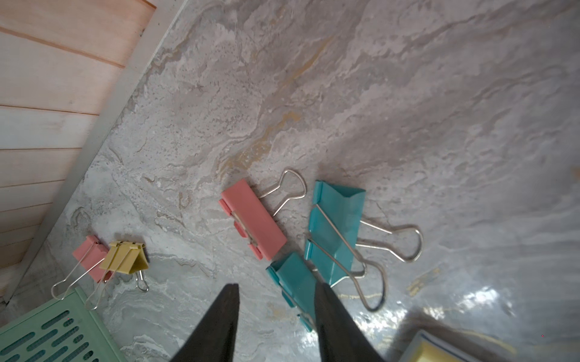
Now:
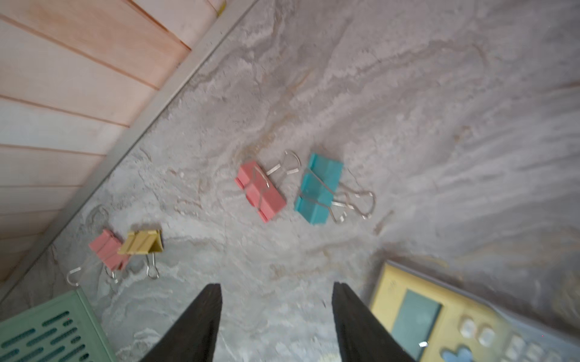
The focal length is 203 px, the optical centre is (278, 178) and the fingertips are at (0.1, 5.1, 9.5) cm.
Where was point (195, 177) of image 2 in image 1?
[174, 189]
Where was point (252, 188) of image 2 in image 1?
[240, 219]
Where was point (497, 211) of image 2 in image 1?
out of view
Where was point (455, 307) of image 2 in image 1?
out of view
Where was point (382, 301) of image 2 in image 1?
out of view
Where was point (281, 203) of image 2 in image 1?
[281, 239]
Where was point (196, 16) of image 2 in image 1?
out of view
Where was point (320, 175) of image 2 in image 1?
[333, 219]
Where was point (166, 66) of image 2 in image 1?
[126, 36]
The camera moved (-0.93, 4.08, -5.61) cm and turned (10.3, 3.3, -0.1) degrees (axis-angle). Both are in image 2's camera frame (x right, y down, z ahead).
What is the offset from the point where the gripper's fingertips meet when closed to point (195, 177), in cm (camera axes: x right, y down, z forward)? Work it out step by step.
Same point in image 1: (174, 189)
Lens distortion: small
Without the rotation = (174, 189) rotated by (-10.3, -3.3, 0.1) degrees = (156, 227)
Disparity in y = 227 - 177 = 50 px
Pixels from centre = 227 - 178 = 49 px
Depth = (focal length * move down - pixels from centre * move ahead) / disparity = (203 * 4.08 - 49 * (-5.61)) / 50 = (828.24 - (-274.89)) / 50 = 1103.13 / 50 = 22.1 cm
Right of the camera = (x - centre x) * depth / focal length = (195 - 278) * 22.1 / 203 = -9.0 cm
Down from the camera = (y - centre y) * depth / focal length = (177 - 178) * 22.1 / 203 = -0.1 cm
Offset = (right, down, depth) - fingertips = (-9.0, -0.1, 22.1) - (0.1, 5.1, 9.5) = (-9.1, -5.2, 12.6) cm
If I closed now, would that point be between the fingertips? no
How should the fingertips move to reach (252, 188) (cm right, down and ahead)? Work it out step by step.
Same point in image 1: (240, 219)
Lens distortion: small
Without the rotation = (240, 219) rotated by (-10.3, -3.3, 0.1) degrees = (225, 260)
Disparity in y = 260 - 188 = 72 px
Pixels from centre = 260 - 178 = 82 px
Depth = (focal length * move down - pixels from centre * move ahead) / disparity = (203 * 4.08 - 82 * (-5.61)) / 72 = (828.24 - (-460.02)) / 72 = 1288.26 / 72 = 17.9 cm
Right of the camera = (x - centre x) * depth / focal length = (252 - 278) * 17.9 / 203 = -2.3 cm
Down from the camera = (y - centre y) * depth / focal length = (188 - 178) * 17.9 / 203 = 0.9 cm
Offset = (right, down, depth) - fingertips = (-2.3, 0.9, 17.9) - (0.1, 5.1, 9.5) = (-2.4, -4.2, 8.4) cm
If I closed now, would that point be between the fingertips? no
